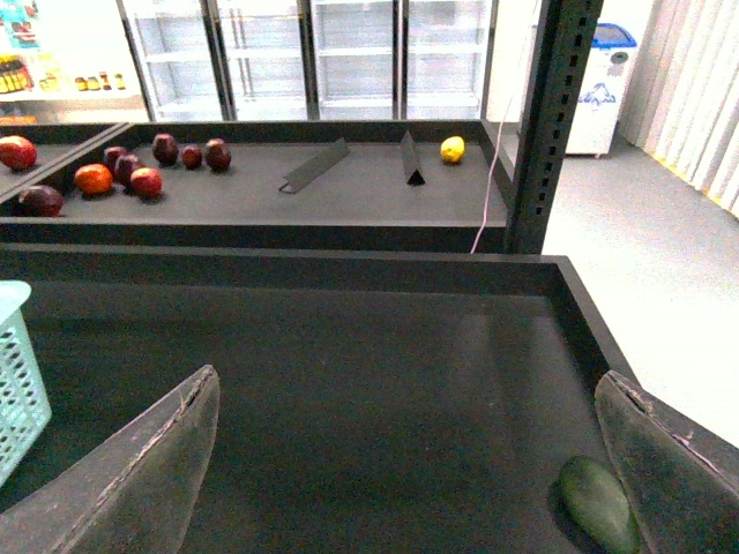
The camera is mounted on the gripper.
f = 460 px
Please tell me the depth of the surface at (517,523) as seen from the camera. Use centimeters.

47.1 cm

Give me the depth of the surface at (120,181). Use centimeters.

122.4 cm

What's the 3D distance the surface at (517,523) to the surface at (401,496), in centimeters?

12.3 cm

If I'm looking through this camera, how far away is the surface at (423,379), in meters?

0.647 m

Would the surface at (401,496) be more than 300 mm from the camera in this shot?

Yes

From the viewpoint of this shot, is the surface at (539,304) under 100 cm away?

Yes

